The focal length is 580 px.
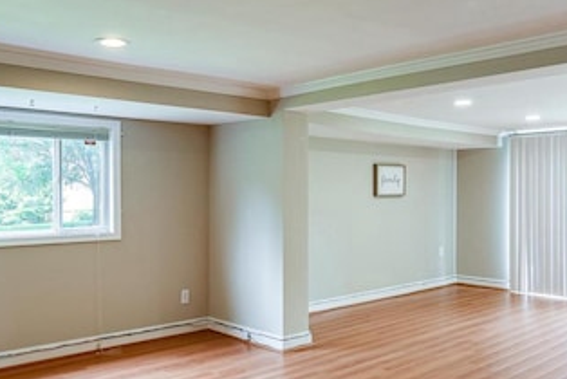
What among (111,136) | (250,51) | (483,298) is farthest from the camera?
(483,298)

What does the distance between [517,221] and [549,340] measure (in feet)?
9.67

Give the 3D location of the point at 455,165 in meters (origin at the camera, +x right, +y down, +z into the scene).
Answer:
(2.56, -0.34, 9.06)

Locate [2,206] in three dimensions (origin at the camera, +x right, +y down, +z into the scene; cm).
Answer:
(-224, 14, 449)

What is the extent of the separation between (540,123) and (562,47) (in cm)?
436

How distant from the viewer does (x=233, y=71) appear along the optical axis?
432cm

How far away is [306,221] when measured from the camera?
5222mm

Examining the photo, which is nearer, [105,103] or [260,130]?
[105,103]

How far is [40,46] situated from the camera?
11.5 feet

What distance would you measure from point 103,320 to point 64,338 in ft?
1.27

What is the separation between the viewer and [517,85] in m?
4.98

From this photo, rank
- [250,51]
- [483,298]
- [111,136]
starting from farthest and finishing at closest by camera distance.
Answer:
1. [483,298]
2. [111,136]
3. [250,51]

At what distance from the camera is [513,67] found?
12.0ft

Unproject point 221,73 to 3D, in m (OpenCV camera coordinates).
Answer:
(-0.47, -0.85, 4.37)

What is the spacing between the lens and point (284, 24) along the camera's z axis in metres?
3.17

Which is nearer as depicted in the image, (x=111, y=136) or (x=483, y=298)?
(x=111, y=136)

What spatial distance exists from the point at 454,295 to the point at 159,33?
238 inches

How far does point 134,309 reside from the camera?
17.1 feet

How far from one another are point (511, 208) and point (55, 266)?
20.4 ft

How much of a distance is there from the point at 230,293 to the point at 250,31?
2940 mm

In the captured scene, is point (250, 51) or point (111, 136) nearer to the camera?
point (250, 51)

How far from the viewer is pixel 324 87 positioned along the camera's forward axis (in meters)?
4.72

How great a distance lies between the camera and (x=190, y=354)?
4864mm
